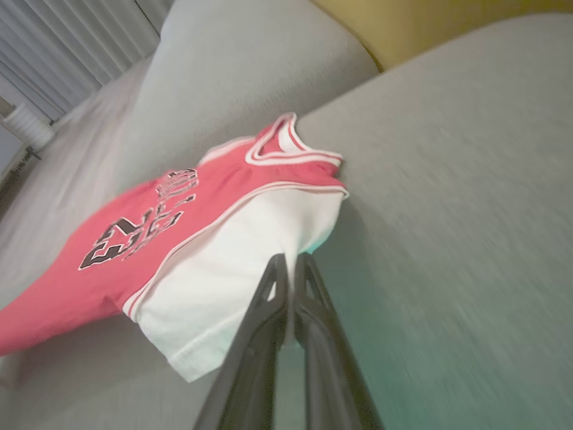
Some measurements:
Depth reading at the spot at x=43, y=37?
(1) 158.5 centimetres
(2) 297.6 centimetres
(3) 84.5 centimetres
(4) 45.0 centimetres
2
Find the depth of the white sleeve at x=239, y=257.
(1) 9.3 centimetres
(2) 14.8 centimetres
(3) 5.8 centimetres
2
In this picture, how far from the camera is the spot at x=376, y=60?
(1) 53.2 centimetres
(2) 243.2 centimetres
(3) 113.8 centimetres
1
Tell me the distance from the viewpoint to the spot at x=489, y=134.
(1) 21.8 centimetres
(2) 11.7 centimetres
1
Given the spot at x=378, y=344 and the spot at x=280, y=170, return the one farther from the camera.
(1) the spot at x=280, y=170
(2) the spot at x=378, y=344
1
